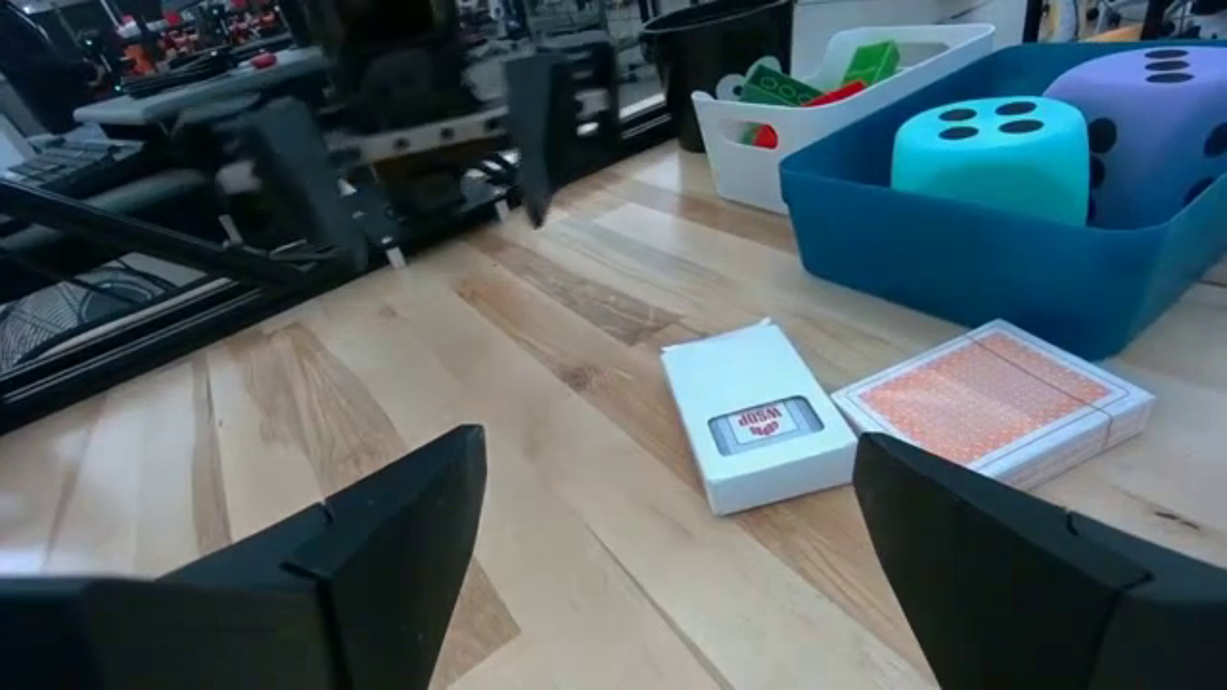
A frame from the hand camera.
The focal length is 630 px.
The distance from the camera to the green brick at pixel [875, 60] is 51cm.
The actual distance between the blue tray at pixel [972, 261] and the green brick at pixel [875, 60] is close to 30cm.
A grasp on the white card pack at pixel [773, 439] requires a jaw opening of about 6cm.
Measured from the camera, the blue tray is 28cm away.
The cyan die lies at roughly 27cm from the camera.
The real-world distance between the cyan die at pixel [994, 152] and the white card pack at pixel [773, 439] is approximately 16cm.
